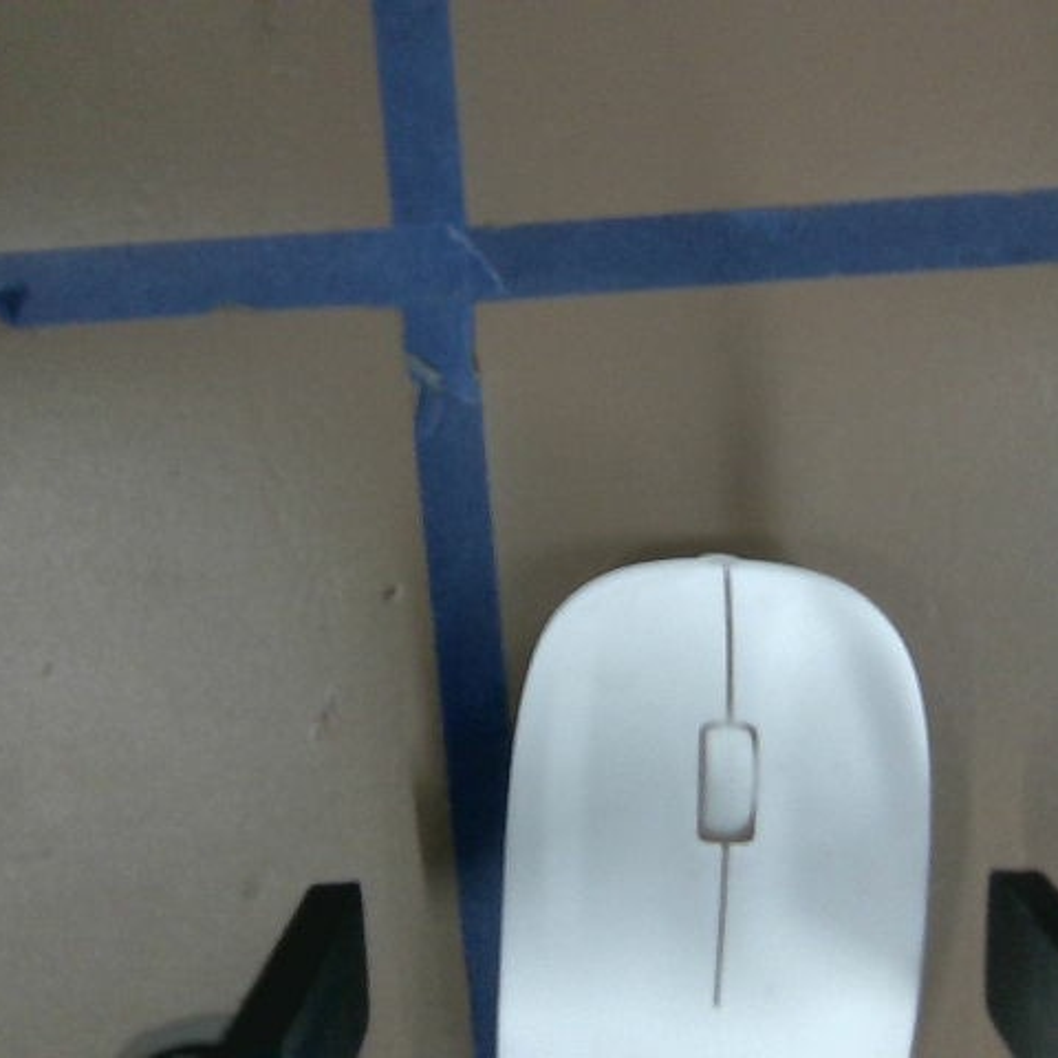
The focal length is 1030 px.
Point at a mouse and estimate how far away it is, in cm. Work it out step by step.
Pixel: (717, 816)
Opposite edges: (508, 806), (929, 806)
Apparent size = 929 - 508 = 421 px
Physical size ≈ 5.9 cm
Depth = focal length × physical size / apparent size = 1030 × 5.9 / 421 = 14.4 cm
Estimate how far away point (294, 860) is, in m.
0.159
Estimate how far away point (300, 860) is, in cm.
15.9
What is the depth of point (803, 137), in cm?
13.9
